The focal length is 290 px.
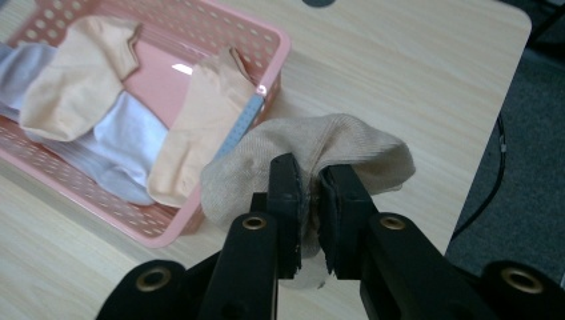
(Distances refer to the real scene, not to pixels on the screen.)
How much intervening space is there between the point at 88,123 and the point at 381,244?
33.6 cm

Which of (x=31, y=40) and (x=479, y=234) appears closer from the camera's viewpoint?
(x=31, y=40)

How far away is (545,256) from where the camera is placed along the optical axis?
2.706 ft

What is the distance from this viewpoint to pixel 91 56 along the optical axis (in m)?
0.32

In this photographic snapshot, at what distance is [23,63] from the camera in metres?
0.31

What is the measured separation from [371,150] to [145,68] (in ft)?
1.07

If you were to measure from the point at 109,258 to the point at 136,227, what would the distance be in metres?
0.10

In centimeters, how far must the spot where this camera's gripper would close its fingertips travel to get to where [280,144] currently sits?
1.6

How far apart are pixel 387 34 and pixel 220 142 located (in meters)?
0.23

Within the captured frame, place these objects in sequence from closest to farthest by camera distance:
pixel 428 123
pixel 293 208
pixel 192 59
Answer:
pixel 293 208 < pixel 428 123 < pixel 192 59

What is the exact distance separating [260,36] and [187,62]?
0.12m

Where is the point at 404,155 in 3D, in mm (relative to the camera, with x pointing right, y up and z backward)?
(50, 2, -118)

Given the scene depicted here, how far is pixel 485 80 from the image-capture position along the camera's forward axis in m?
0.33

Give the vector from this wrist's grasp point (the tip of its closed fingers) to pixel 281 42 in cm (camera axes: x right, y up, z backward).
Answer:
(-0.9, 10.9, -13.9)

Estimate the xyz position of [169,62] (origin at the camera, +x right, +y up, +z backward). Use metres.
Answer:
(-0.134, 0.116, -0.344)

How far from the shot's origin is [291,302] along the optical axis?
0.27m

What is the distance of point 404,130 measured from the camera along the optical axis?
31.4 cm

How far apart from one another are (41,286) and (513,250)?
1.07 metres

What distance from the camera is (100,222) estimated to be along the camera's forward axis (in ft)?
0.98

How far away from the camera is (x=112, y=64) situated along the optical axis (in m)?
0.34

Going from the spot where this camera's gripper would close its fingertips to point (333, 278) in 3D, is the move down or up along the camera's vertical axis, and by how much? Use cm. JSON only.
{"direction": "down", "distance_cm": 10.7}

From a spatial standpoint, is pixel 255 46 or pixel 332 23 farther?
pixel 332 23

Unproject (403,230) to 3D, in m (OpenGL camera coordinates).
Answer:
(0.029, -0.017, -0.068)

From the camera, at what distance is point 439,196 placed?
0.963 feet

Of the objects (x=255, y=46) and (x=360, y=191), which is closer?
(x=360, y=191)

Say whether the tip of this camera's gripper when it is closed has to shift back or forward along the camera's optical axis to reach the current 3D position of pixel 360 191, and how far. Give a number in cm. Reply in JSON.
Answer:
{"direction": "back", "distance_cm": 3.2}

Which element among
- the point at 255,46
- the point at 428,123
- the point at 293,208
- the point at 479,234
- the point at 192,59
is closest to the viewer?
the point at 293,208
